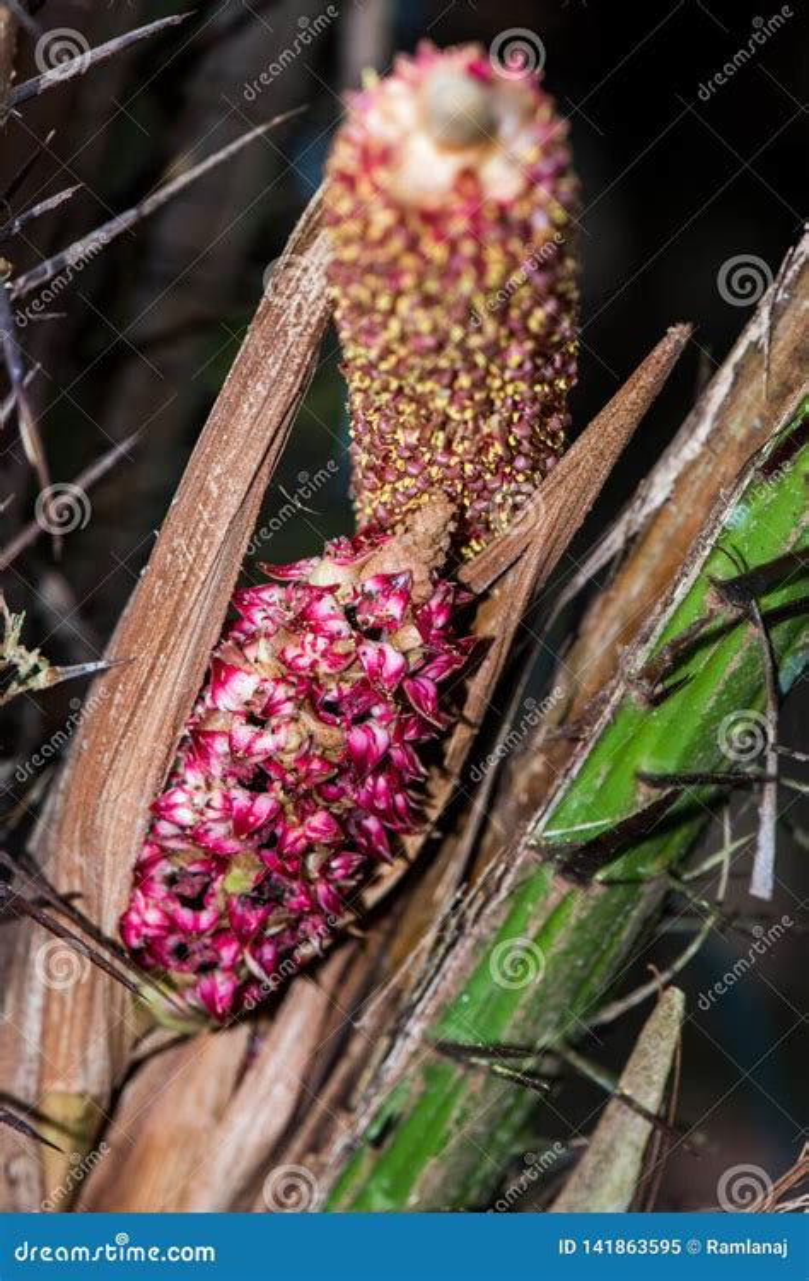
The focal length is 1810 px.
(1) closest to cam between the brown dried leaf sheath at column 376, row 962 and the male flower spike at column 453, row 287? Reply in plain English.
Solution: Of the two, the brown dried leaf sheath at column 376, row 962 and the male flower spike at column 453, row 287, the one nearest the camera is the male flower spike.
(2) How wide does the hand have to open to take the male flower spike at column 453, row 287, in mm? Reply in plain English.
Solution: Side to side, the width of the male flower spike at column 453, row 287 is about 32 millimetres.
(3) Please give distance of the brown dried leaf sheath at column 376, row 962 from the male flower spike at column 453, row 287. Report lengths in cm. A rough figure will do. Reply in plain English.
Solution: The vector from the brown dried leaf sheath at column 376, row 962 to the male flower spike at column 453, row 287 has a length of 13 centimetres.
